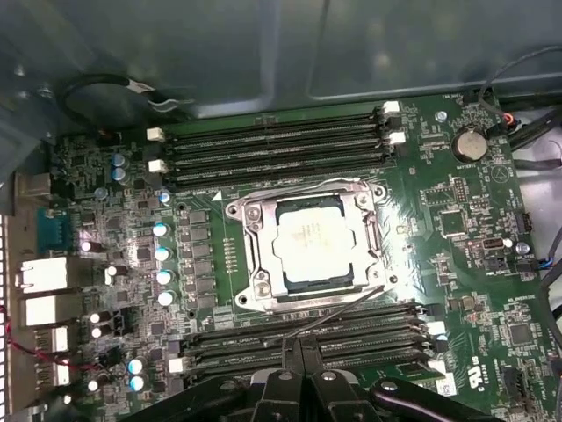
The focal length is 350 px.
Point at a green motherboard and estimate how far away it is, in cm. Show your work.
Location: (457, 220)
Opposite edges: (83, 295), (532, 254)
Apparent span = sqrt((532 - 83)^2 + (295 - 254)^2) = 451 px
Physical span ≈ 28.2 cm
Distance = focal length * physical span / apparent span = 350 * 28.2 / 451 = 21.9 cm
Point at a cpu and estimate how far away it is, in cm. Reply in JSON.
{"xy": [312, 242], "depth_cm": 21.1}
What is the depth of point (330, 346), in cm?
20.2
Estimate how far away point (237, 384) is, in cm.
10.7
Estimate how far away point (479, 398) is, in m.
0.208
